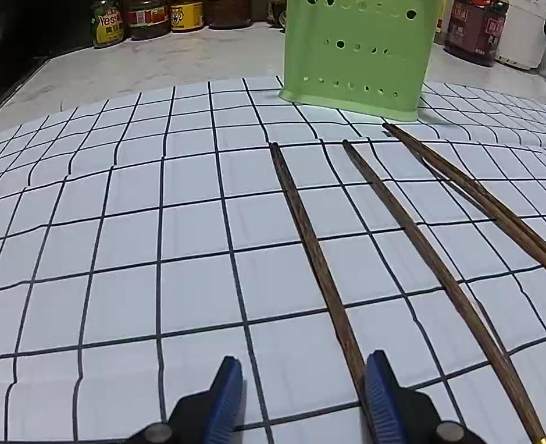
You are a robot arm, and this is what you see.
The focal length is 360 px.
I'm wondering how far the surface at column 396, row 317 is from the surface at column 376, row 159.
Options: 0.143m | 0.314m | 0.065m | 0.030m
0.143m
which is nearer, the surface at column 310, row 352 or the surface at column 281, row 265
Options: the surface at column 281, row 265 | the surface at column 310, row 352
the surface at column 310, row 352
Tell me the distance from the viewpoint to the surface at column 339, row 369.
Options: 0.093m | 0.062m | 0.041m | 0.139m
0.139m
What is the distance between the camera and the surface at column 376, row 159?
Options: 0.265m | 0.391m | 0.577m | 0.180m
0.265m
